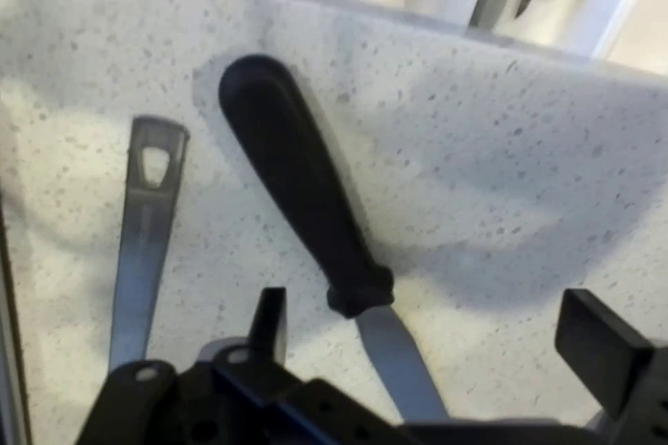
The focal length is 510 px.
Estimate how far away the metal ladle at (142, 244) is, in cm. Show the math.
Real span ≈ 2.1 cm
Opposite edges: (119, 241), (167, 248)
Span in pixels = √((167 − 119)² + (248 − 241)²) = 49 px
Distance = focal length × real span ÷ span in pixels = 510 × 2.1 ÷ 49 = 21.9 cm
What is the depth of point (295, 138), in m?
0.192
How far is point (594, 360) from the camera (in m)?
0.138
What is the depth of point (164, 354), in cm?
27.4
